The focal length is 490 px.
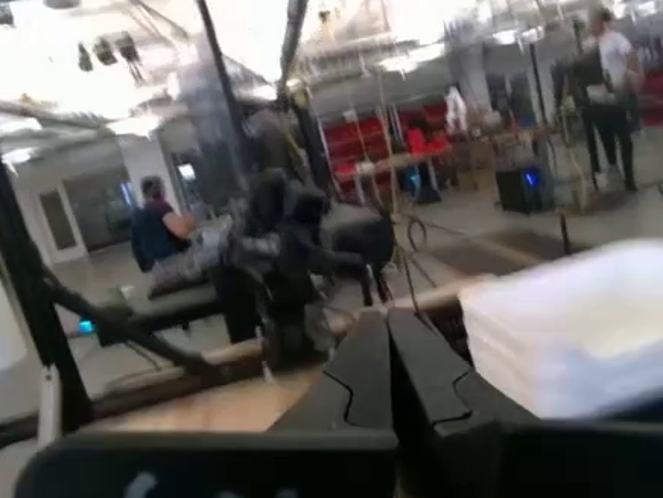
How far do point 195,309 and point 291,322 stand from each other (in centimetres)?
49.0

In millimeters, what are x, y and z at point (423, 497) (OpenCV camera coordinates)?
(14, 38, 76)

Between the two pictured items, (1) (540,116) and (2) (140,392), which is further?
(1) (540,116)

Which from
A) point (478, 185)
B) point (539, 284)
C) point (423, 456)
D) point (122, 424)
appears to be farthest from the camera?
point (478, 185)

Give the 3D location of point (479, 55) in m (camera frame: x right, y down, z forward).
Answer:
(1.438, -1.876, 4.789)

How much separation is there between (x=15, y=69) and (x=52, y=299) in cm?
445.5

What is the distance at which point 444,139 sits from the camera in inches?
193.48

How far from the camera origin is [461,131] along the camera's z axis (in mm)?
4903

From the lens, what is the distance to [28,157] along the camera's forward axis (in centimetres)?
431.2

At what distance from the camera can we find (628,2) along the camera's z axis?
4.63 metres

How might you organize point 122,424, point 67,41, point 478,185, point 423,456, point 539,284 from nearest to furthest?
1. point 423,456
2. point 539,284
3. point 122,424
4. point 67,41
5. point 478,185

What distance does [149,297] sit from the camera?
131.5 cm

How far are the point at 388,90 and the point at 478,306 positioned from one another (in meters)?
4.75

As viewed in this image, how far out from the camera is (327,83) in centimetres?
485.6

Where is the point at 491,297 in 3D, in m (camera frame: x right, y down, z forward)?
(0.147, 0.045, 0.453)

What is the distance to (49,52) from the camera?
13.890 feet

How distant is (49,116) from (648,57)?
5.56m

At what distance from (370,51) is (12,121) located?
3306 millimetres

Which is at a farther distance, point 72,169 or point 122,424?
point 72,169

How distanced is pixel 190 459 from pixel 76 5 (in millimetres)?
5128

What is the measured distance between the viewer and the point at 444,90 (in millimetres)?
4856

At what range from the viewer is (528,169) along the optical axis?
16.024ft

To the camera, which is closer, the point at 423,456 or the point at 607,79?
the point at 423,456
